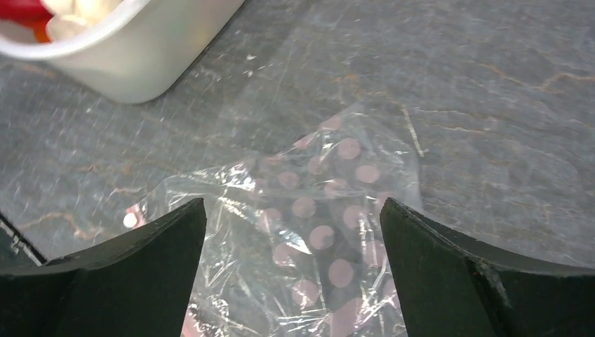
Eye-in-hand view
Question: Estimate the real-world distance between the surface at [98, 28] and the surface at [384, 68]. A rough figure will do.
Answer: around 313 millimetres

Question: camera to the surface at [384, 68] distance pls
A rough figure will do.
Answer: around 392 millimetres

Question: At what distance from the camera does the surface at [98, 28] appear? A rough figure will do.
Answer: around 252 millimetres

